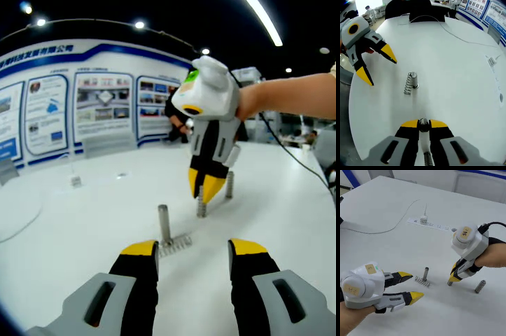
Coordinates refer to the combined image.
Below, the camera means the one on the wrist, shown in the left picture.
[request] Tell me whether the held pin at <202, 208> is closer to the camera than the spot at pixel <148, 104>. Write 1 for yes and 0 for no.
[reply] 1
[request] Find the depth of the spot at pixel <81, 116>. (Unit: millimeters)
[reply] 1712 mm.
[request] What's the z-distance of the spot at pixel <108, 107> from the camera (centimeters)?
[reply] 192.0 cm.
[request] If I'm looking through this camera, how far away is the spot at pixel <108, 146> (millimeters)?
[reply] 1033 mm.
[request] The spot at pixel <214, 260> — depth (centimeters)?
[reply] 14.2 cm.
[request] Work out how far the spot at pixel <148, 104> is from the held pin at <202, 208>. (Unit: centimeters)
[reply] 237.3 cm.
